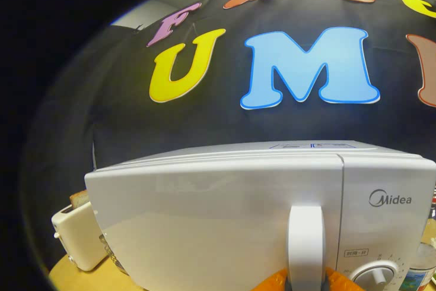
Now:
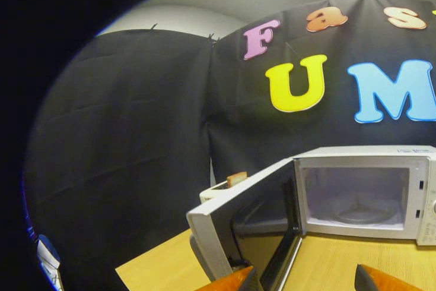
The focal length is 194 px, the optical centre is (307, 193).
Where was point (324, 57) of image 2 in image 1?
[223, 31]
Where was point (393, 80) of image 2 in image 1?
[306, 49]
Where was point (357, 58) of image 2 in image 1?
[264, 28]
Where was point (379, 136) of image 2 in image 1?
[274, 127]
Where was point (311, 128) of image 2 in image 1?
[188, 121]
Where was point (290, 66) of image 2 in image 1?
[182, 46]
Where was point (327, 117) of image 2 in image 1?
[206, 104]
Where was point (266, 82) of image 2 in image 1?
[152, 68]
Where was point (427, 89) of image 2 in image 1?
[357, 62]
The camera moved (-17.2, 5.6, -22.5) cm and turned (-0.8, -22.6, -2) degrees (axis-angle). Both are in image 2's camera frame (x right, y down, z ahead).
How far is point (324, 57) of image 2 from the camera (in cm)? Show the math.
Same point in image 1: (223, 31)
Lens distortion: too large to triangulate
Depth by eye ≈ 64.1 cm
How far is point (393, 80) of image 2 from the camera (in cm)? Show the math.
Same point in image 1: (306, 49)
Lens distortion: too large to triangulate
Depth by eye ≈ 56.2 cm
